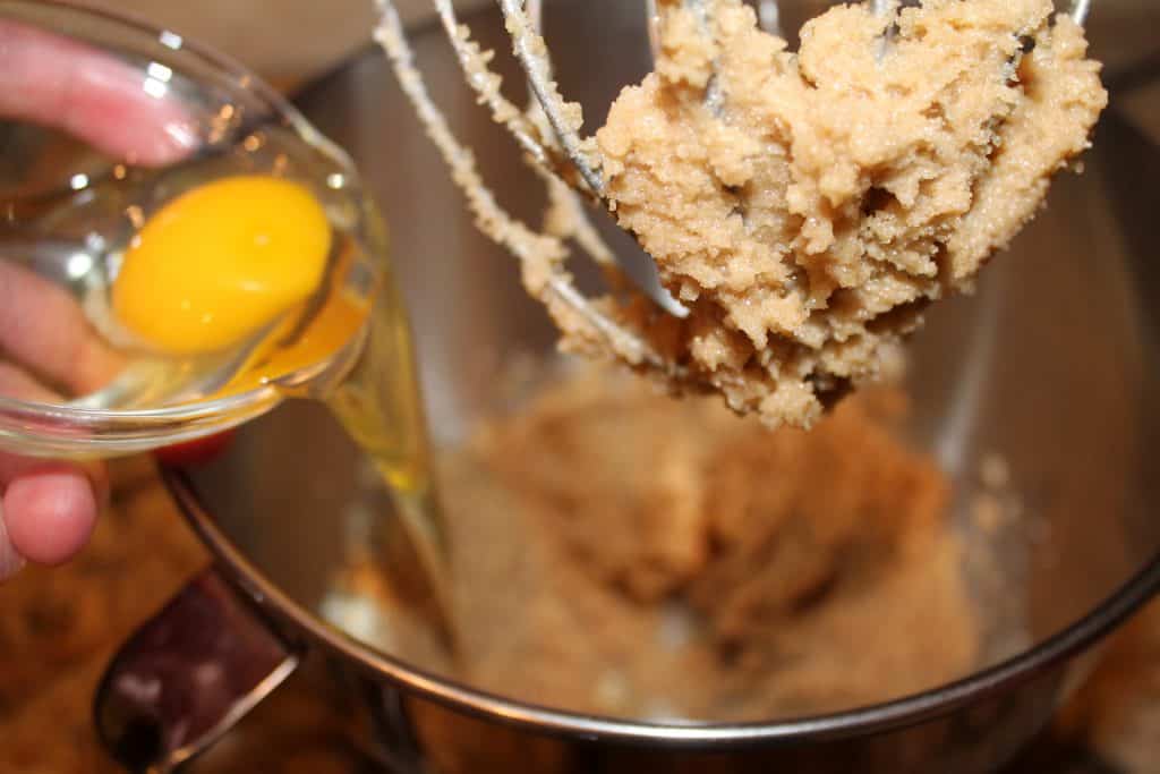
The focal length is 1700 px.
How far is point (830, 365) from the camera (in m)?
0.254
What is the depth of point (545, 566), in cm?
38.5
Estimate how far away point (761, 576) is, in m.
0.367
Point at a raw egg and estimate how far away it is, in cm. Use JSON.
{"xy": [222, 263], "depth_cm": 29.0}
